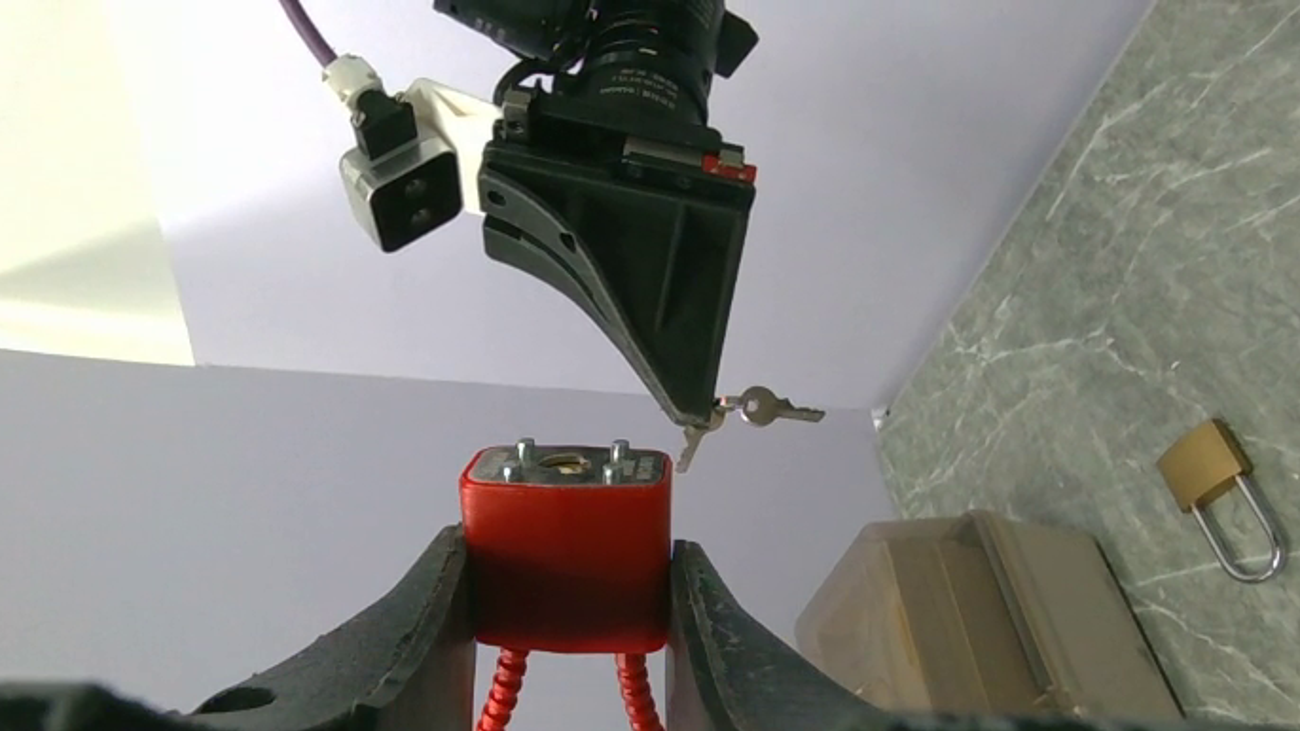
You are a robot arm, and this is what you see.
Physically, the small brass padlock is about 11.1 cm in length.
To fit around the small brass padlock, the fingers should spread 4.5 cm.
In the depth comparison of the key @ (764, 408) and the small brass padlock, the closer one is the key.
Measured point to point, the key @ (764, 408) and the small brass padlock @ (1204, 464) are 46.1 cm apart.
